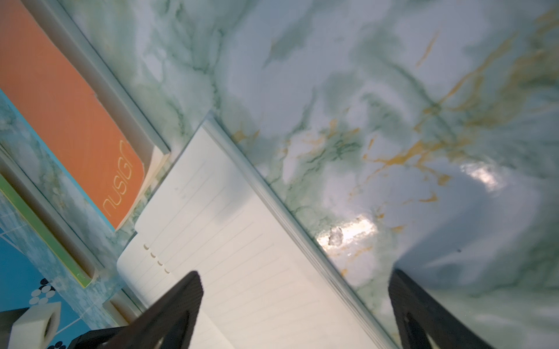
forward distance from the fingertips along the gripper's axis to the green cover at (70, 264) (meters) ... 0.137
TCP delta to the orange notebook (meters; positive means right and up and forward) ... [-0.169, 0.052, 0.087]
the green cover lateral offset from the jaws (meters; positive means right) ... -0.325
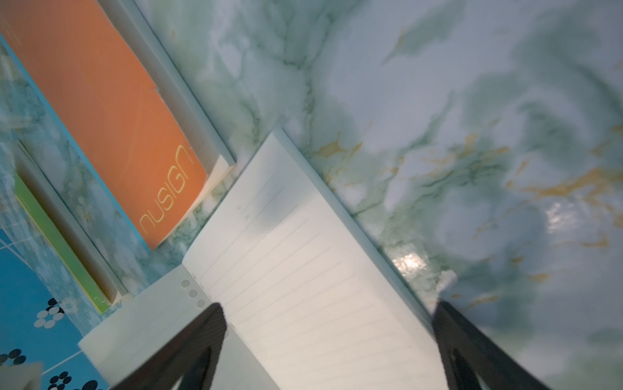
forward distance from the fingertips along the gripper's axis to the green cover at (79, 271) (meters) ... 0.141
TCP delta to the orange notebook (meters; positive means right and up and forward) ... [-0.146, 0.084, 0.090]
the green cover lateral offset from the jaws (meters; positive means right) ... -0.310
